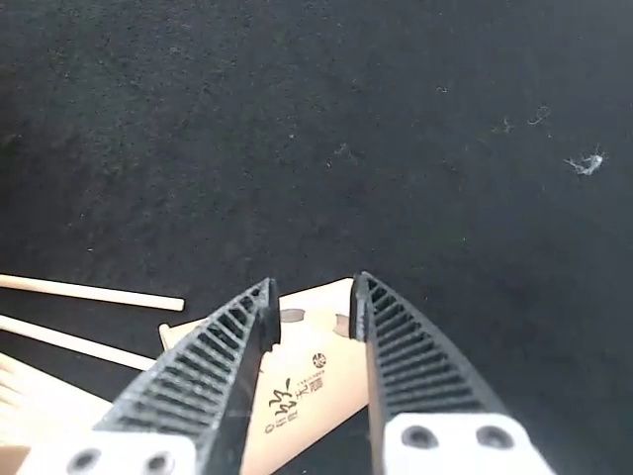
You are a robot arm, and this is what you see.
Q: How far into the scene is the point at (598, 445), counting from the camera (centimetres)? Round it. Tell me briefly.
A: The point at (598, 445) sits 23 centimetres from the camera.
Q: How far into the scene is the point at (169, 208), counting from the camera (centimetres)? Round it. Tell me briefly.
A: The point at (169, 208) sits 24 centimetres from the camera.
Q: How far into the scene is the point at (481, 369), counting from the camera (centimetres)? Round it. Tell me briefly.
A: The point at (481, 369) sits 23 centimetres from the camera.
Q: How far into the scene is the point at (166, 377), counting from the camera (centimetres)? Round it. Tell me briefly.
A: The point at (166, 377) sits 9 centimetres from the camera.
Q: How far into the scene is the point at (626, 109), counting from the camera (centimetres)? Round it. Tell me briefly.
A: The point at (626, 109) sits 28 centimetres from the camera.
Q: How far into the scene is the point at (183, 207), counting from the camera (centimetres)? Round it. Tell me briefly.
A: The point at (183, 207) sits 24 centimetres from the camera.
